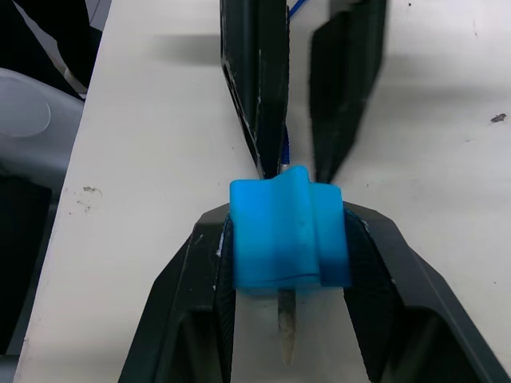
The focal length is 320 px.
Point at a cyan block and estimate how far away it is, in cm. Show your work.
Position in the image: (287, 234)
Opposite edges: (283, 171), (292, 288)
Span in the image = √((292 − 283)² + (288 − 171)²) = 117 px
True span ≈ 3.0 cm
Depth = focal length × true span / span in the image = 320 × 3.0 / 117 = 8.2 cm
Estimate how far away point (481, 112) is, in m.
0.12
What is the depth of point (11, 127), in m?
0.25
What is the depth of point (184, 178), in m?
0.11
